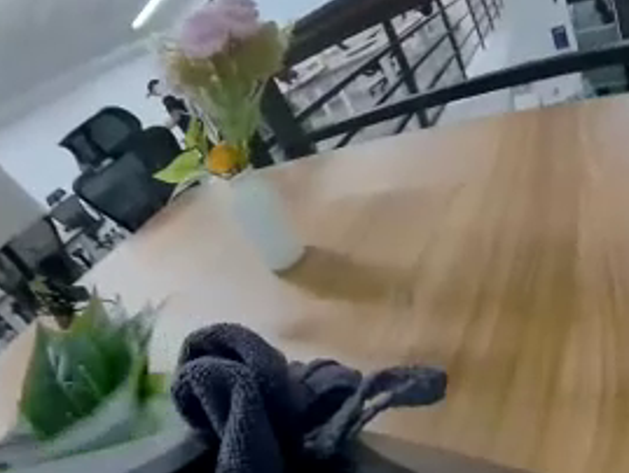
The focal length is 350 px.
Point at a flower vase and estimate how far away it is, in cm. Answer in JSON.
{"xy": [249, 195], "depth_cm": 38.3}
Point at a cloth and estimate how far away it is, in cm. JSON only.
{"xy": [302, 469], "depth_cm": 7.5}
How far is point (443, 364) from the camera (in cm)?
21.7
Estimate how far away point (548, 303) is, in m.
0.20
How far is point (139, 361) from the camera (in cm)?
18.2
